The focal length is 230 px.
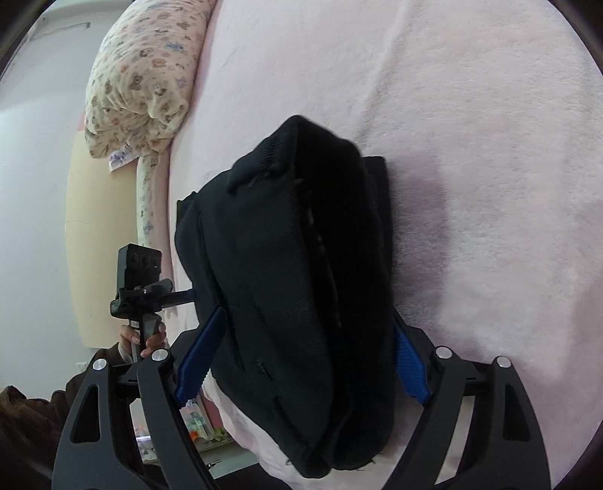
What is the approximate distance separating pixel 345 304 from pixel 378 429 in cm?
7.9

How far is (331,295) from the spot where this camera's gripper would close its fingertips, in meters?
0.047

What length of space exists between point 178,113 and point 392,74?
548mm

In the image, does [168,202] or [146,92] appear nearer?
[146,92]

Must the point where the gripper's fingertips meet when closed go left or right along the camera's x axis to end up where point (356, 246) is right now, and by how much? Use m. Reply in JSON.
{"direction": "right", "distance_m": 0.020}

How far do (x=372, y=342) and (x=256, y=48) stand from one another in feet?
0.994

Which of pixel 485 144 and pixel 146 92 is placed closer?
pixel 485 144

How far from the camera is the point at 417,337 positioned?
0.080m

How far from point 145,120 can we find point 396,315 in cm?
78.1

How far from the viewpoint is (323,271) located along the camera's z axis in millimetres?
85

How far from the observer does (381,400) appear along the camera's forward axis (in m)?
0.092

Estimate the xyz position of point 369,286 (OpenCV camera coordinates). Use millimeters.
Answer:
(27, 16, 88)

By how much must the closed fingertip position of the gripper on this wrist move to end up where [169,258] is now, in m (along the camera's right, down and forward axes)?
(-0.438, 0.007, 0.553)

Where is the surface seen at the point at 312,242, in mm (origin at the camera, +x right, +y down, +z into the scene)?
(4, -1, 81)

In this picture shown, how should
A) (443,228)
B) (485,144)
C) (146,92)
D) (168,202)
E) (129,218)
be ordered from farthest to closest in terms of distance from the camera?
(129,218) → (168,202) → (146,92) → (443,228) → (485,144)

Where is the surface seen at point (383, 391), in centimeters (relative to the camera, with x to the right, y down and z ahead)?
(3.9, 6.9, 9.0)

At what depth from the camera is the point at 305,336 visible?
85mm

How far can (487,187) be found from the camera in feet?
0.217

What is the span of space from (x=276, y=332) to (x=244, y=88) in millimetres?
256

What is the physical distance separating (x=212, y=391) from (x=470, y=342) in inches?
21.56

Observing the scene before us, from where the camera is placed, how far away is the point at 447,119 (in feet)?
0.238

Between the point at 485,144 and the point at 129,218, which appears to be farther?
the point at 129,218

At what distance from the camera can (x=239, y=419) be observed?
1.028 feet

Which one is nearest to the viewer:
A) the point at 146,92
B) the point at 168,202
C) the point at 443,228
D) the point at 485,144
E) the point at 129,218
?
the point at 485,144

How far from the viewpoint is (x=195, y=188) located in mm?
381

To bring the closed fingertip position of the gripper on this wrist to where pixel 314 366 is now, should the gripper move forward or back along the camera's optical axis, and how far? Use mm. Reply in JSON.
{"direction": "back", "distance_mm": 42}

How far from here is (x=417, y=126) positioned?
0.084 metres
